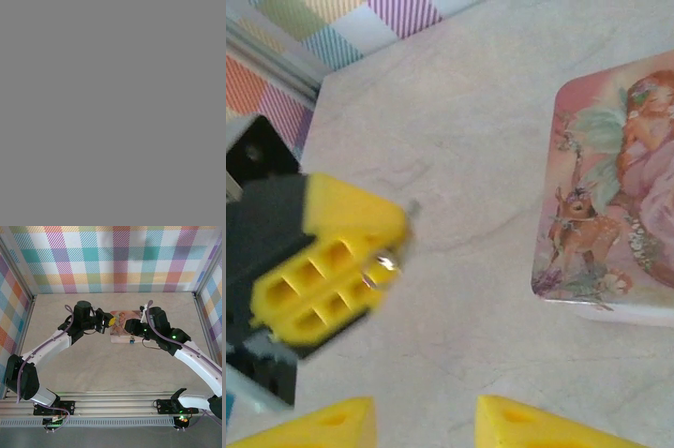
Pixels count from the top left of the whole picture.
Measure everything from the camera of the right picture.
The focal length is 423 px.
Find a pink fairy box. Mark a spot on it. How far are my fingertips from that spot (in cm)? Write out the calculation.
Where the fingertips would meet: pixel (423, 417), depth ≈ 9.3 cm
Pink fairy box: pixel (658, 205), depth ≈ 26.1 cm
Forward = object depth - fingertip depth = 26.1 - 9.3 = 16.8 cm
Right of the fingertips ≈ 14.9 cm
Down from the fingertips ≈ -6.9 cm
Straight-line distance = sqrt(forward^2 + right^2 + down^2) = sqrt(16.8^2 + 14.9^2 + (-6.9)^2) = 23.5 cm
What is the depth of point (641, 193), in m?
0.269
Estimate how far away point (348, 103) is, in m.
0.712
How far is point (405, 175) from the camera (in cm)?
56.1
